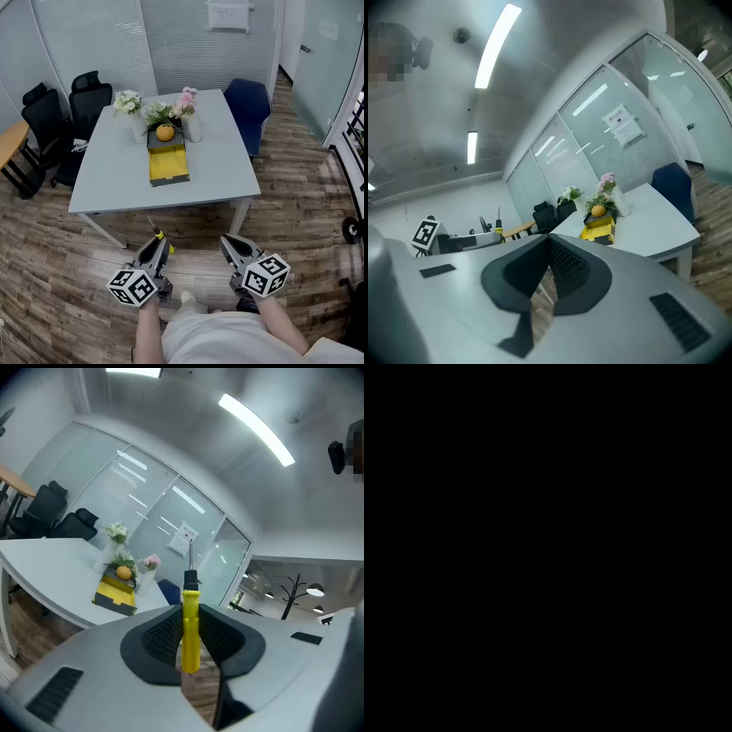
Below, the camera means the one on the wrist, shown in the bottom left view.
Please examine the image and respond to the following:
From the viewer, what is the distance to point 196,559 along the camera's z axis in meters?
1.773

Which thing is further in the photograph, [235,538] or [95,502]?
[235,538]

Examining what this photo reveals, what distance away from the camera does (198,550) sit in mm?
1782

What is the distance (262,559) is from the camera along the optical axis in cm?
190.5

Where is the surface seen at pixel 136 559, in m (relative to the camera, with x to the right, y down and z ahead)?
(-0.655, 0.138, 1.502)

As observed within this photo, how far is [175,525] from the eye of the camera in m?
1.672

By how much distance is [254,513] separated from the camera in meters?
2.219

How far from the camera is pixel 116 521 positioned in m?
1.407

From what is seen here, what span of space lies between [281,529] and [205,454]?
2339 millimetres

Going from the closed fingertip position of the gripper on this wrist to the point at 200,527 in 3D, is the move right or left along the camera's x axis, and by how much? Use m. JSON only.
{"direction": "right", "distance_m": 0.291}

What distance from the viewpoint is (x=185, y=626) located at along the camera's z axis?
9.6 centimetres

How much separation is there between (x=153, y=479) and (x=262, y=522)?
2.713 metres

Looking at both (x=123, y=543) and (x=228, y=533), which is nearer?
(x=123, y=543)

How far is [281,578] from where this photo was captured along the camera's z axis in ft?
10.385

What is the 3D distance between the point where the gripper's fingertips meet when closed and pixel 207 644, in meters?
0.045

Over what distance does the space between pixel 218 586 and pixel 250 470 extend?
8.523ft

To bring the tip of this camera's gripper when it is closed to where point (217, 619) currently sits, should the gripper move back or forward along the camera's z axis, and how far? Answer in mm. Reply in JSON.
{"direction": "back", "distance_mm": 36}

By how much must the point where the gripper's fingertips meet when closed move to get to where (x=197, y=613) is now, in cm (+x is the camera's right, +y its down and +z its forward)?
(-0.1, 1.0, -0.9)

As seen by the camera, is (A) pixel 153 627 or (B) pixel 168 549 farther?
(B) pixel 168 549

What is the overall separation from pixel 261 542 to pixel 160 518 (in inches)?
89.22

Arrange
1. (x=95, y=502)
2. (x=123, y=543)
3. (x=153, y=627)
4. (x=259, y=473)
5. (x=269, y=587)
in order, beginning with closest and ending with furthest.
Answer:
(x=153, y=627) < (x=123, y=543) < (x=95, y=502) < (x=259, y=473) < (x=269, y=587)

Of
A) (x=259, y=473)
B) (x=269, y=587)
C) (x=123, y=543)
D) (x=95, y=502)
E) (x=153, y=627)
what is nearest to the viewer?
(x=153, y=627)

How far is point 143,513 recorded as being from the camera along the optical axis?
152.5 centimetres

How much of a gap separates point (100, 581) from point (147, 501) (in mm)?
1366

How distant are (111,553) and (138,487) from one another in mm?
1325

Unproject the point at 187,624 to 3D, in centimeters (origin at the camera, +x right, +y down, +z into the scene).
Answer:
(0.5, 7.7, 9.6)

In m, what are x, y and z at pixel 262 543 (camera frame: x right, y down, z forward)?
(1.846, -0.145, 2.082)
